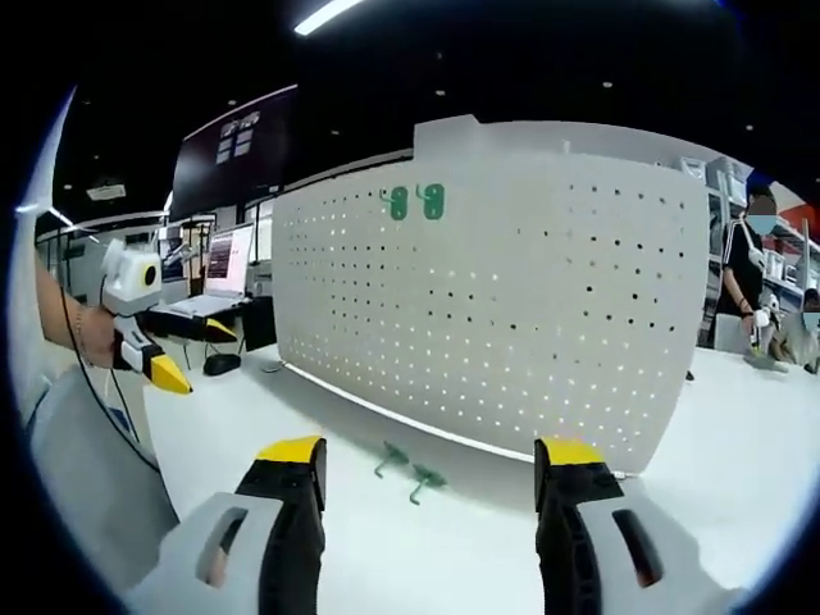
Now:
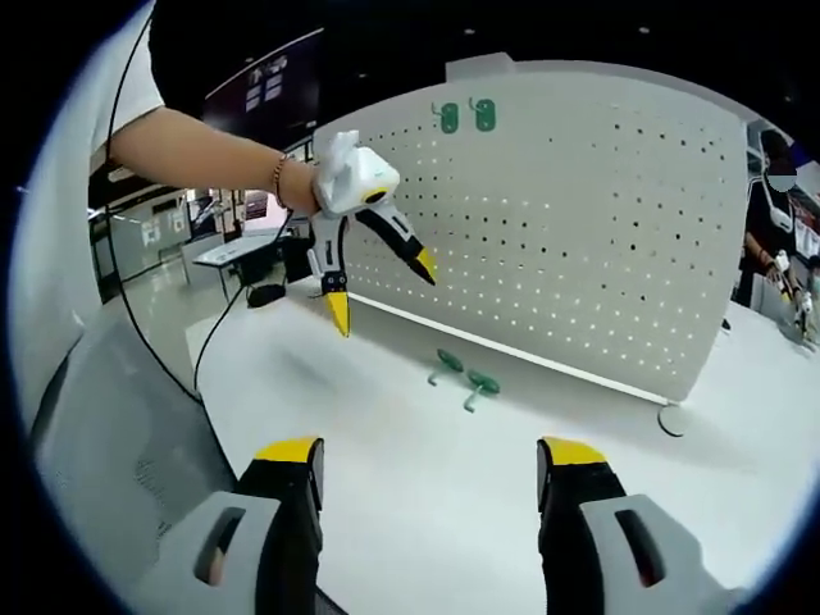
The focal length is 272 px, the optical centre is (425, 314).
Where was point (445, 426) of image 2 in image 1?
[391, 515]
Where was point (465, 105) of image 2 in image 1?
[414, 192]
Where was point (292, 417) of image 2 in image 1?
hidden
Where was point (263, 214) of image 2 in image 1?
[223, 275]
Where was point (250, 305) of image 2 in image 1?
[206, 373]
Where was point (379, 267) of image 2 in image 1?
[330, 349]
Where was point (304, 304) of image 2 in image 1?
[258, 378]
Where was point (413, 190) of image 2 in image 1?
[360, 275]
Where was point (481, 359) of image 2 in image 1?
[426, 449]
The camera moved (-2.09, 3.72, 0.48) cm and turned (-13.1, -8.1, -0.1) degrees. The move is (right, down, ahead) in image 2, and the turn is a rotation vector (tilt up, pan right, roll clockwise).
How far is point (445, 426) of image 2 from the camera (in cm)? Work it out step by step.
In image 1: (391, 515)
Lens distortion: too large to triangulate
Estimated depth ≈ 25.9 cm
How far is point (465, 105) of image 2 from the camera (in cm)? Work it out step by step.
In image 1: (414, 192)
Lens distortion: too large to triangulate
Estimated depth ≈ 26.4 cm
